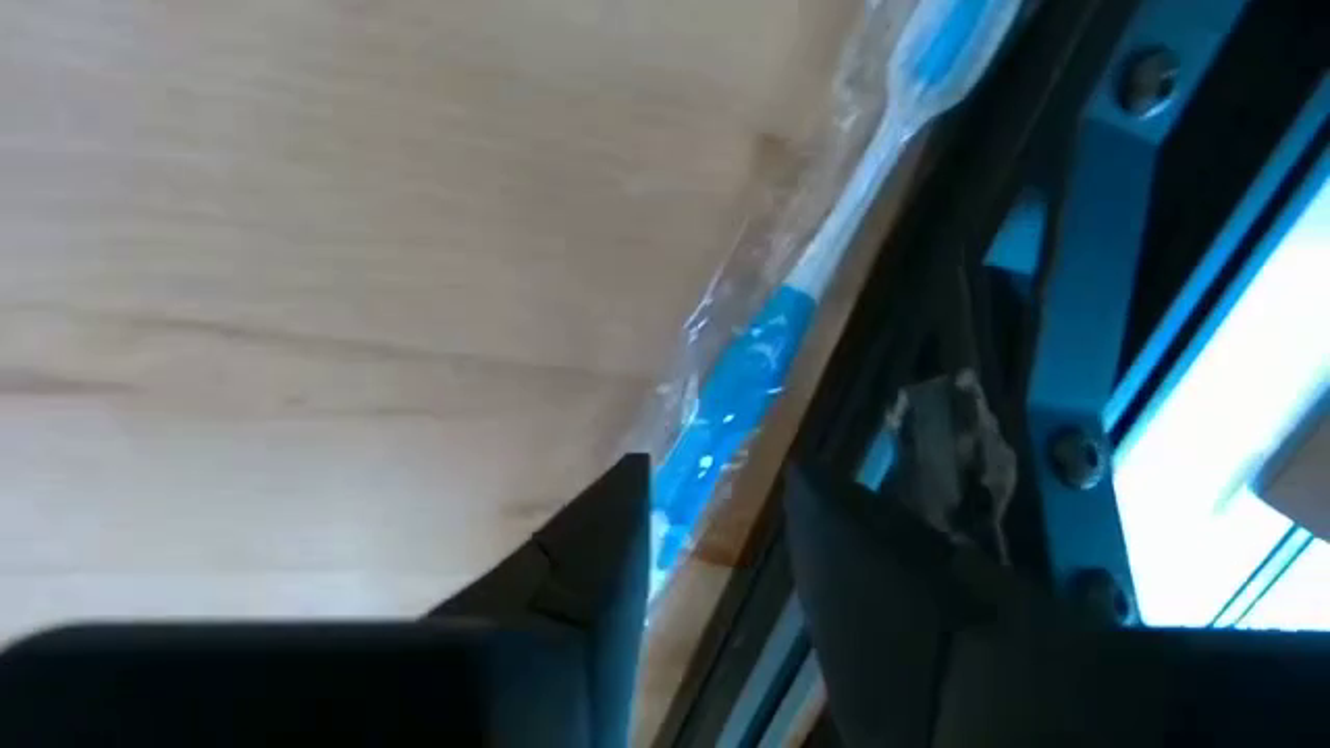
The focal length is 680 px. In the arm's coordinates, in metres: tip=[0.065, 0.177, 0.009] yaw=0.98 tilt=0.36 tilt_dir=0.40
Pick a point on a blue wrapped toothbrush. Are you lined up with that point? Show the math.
Blue wrapped toothbrush: at (726, 395)
Spot straight below the gripper: (679, 406)
Gap right in the picture ≈ 0.008 m
Gap up in the picture ≈ 0.002 m
Picture right, in the arm's axes = (cos(yaw), sin(yaw)) = (cos(0.98), sin(0.98)) = (0.557, 0.830)
Picture up, in the arm's axes = (-sin(yaw), cos(yaw)) = (-0.830, 0.557)
Move = gap right × picture right + gap up × picture up = 0.008 × (0.557, 0.830) + 0.002 × (-0.830, 0.557) = (0.003, 0.008) m
Target = tip + move = (0.065, 0.177) + (0.003, 0.008) = (0.068, 0.185) m
Distance to move = √(0.003² + 0.008²) = 0.009 m
Lined up (within 0.02 m)? 0.009 < 0.02, so yes
